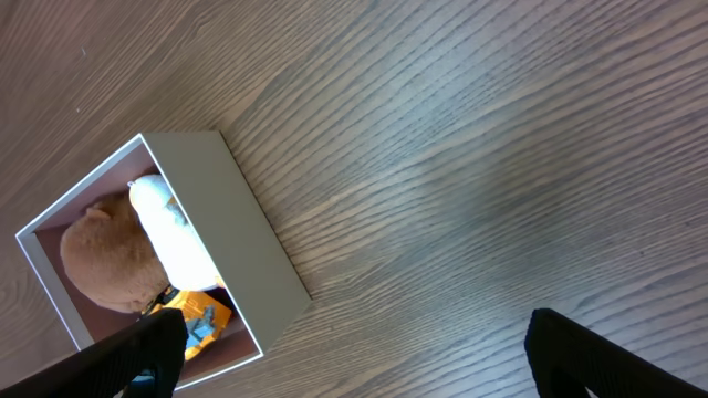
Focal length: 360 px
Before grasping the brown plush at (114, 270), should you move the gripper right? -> nope
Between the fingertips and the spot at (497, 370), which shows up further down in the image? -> the spot at (497, 370)
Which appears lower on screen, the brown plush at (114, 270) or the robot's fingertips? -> the robot's fingertips
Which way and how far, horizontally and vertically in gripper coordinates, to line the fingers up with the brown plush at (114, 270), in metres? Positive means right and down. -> (-0.213, 0.121)
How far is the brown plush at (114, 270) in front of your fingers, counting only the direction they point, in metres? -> 0.190
